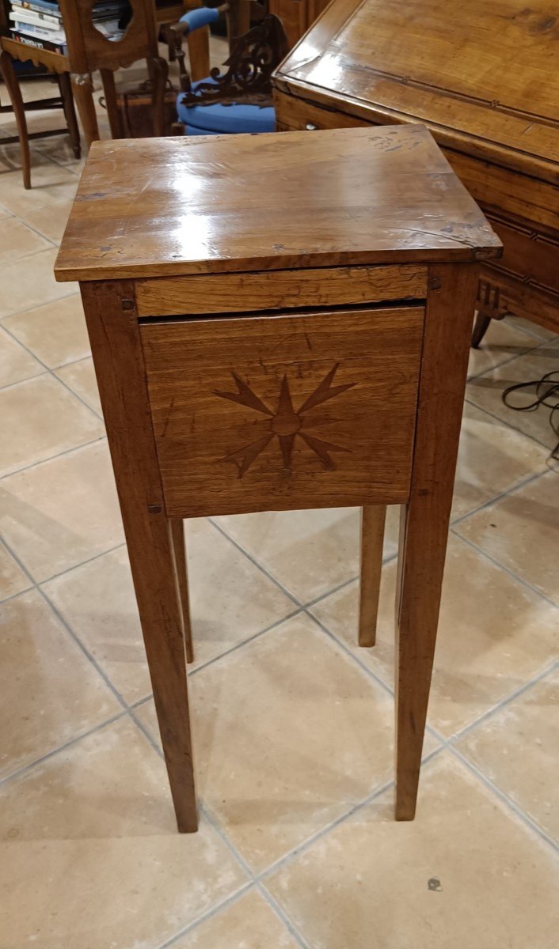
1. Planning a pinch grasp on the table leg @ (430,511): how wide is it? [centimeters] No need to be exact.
I'd estimate 5 centimeters.
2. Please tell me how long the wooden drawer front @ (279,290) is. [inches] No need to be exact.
About 12 inches.
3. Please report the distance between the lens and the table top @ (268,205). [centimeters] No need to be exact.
Roughly 140 centimeters.
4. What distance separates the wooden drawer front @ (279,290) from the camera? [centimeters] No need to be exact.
It's about 131 centimeters away.
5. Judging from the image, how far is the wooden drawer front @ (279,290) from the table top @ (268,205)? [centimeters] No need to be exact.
Somewhere around 14 centimeters.
